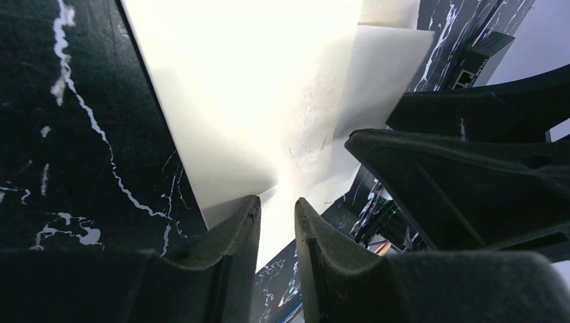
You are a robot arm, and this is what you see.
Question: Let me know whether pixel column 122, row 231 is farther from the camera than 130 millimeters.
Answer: No

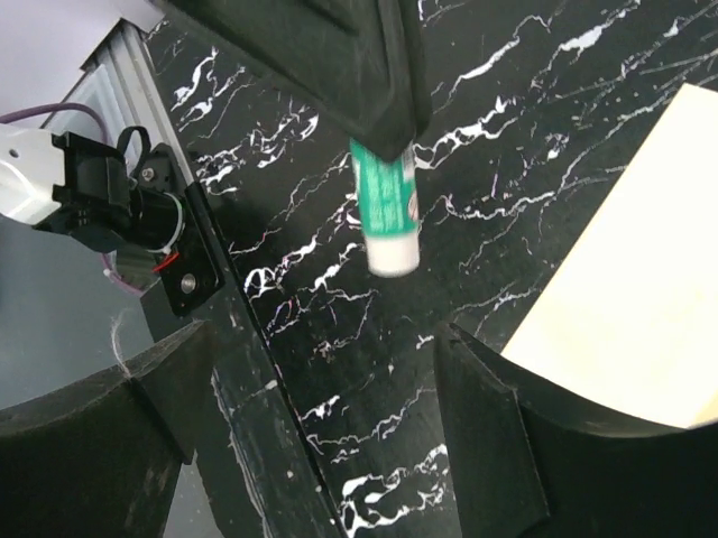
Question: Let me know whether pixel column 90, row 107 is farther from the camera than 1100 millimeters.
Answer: No

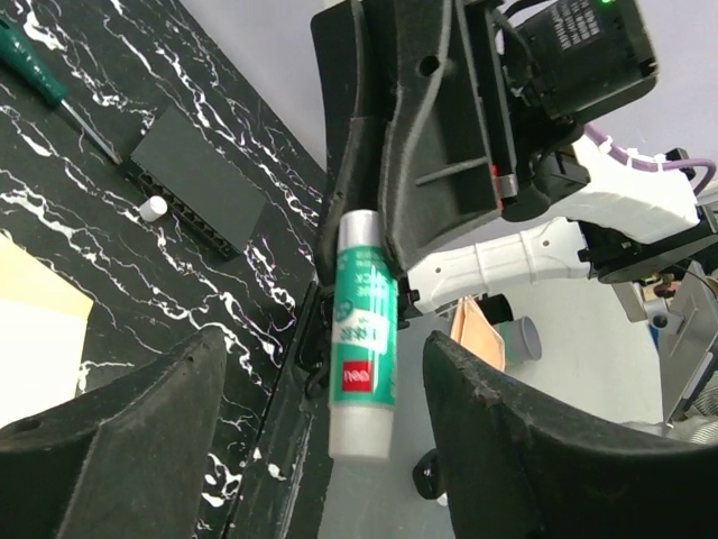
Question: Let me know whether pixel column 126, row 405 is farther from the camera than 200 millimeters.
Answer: No

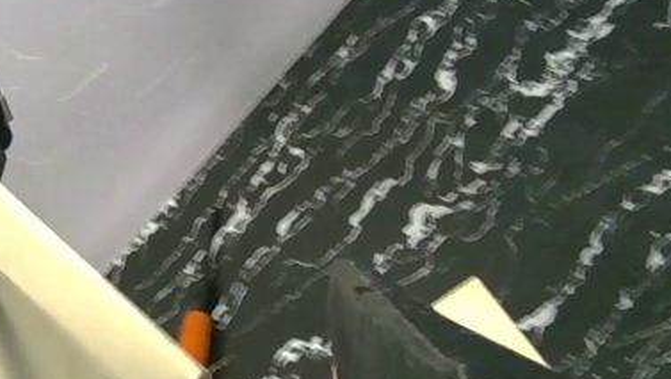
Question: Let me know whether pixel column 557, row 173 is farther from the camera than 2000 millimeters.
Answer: No

